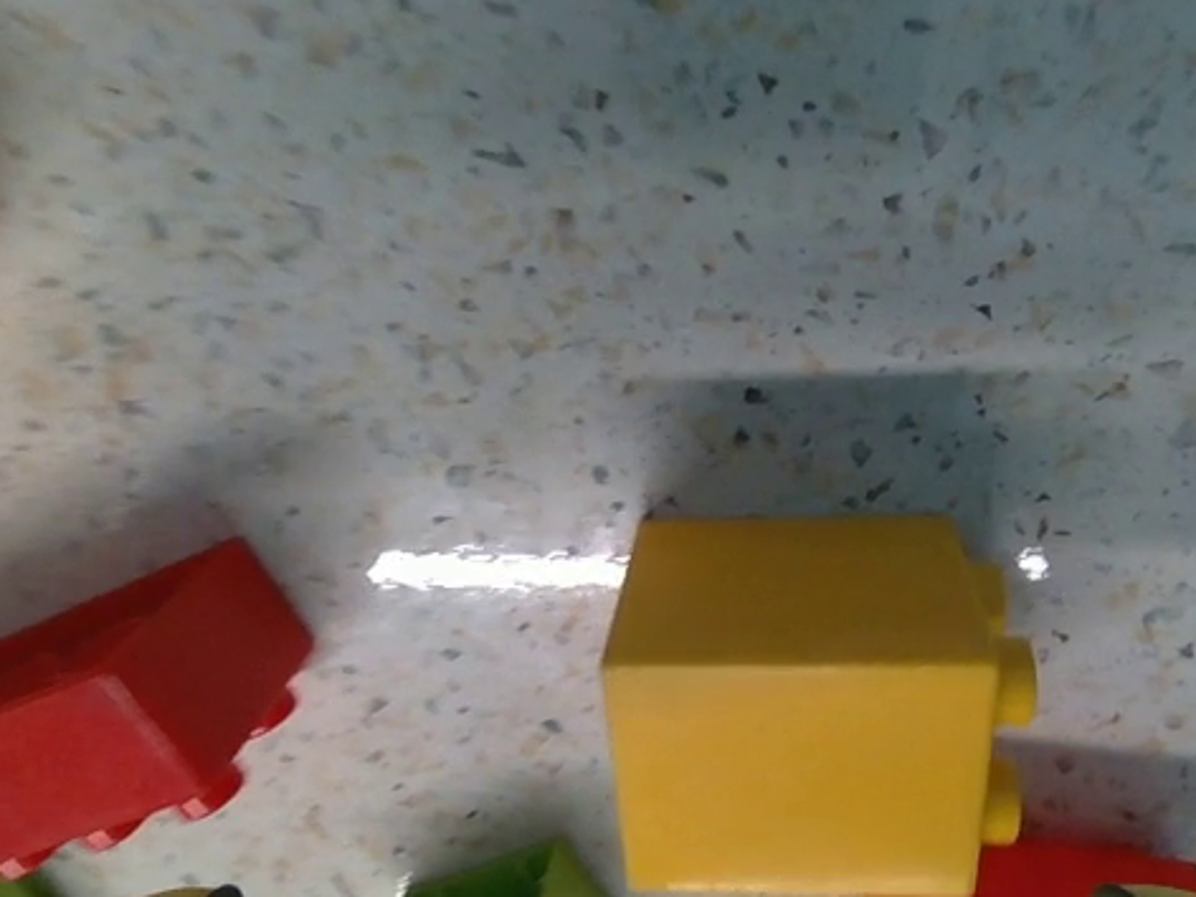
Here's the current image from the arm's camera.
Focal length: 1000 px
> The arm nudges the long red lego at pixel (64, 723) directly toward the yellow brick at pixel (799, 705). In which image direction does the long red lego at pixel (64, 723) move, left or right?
right
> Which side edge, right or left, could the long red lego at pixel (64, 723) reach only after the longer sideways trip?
right
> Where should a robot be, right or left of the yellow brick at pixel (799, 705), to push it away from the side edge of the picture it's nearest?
right
